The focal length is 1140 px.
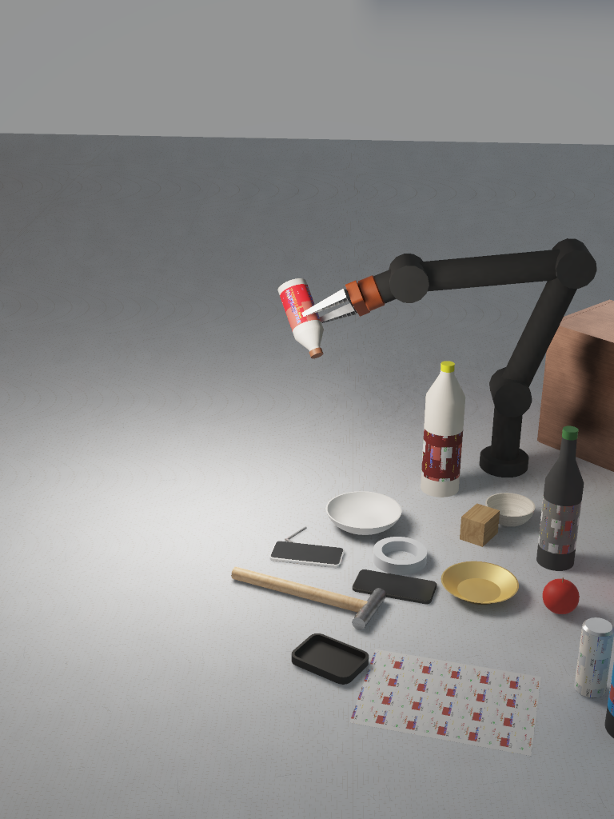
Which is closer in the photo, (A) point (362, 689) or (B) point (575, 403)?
(A) point (362, 689)

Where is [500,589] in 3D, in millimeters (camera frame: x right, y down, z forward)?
(381, 354, 2243)

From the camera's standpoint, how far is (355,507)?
2.52 metres

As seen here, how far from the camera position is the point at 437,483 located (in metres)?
2.58

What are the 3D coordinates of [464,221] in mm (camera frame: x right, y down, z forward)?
(671, -797, 4833)

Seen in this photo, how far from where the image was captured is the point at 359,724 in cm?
187.5

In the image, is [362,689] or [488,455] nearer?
[362,689]

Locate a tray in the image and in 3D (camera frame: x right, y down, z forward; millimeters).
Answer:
(330, 658), at (42, 445, 2032)

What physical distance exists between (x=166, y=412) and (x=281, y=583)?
0.91 meters

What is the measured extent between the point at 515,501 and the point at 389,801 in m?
0.96

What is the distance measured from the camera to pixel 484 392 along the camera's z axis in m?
3.15

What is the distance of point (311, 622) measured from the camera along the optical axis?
7.014 ft

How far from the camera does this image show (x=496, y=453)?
8.845 ft

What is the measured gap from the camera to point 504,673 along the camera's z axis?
2.00 meters

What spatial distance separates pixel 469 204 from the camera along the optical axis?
5116mm

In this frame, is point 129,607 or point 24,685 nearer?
point 24,685

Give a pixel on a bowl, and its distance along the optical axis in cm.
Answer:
(363, 512), 251.4 cm

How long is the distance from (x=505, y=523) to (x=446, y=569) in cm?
24.3

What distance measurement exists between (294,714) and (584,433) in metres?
1.19
